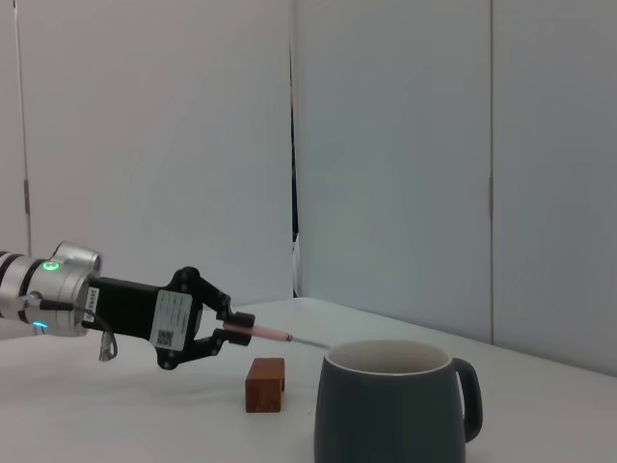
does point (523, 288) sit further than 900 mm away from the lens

No.

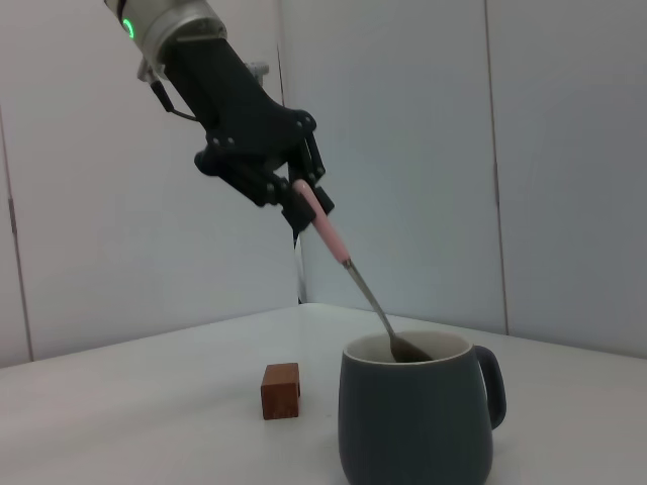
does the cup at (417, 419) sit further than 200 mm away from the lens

Yes.

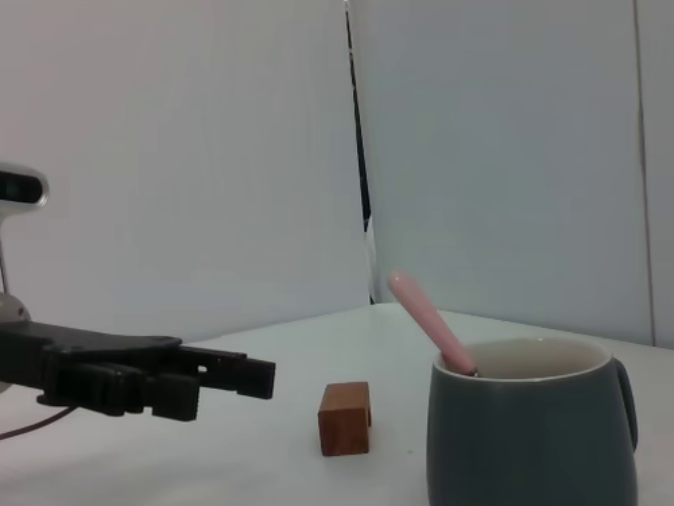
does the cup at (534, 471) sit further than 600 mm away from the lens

No.

